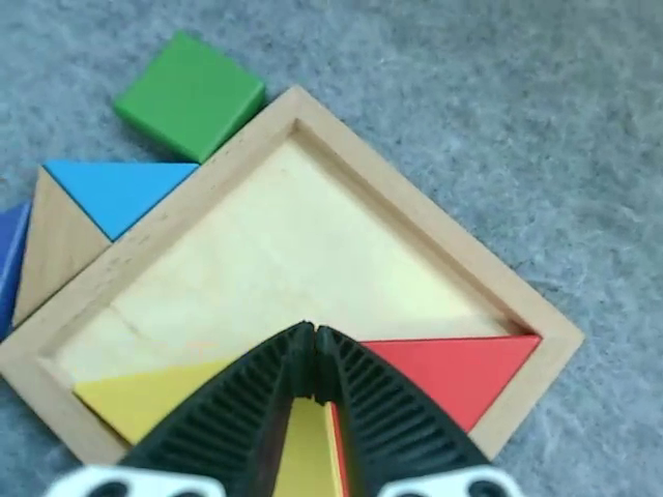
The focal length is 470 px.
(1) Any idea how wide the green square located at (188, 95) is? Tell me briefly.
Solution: The green square located at (188, 95): about 3.5 cm.
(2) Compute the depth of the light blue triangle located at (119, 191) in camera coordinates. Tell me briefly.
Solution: 13.8 cm, roughly.
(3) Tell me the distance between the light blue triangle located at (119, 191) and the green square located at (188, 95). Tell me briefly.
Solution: 3.6 cm
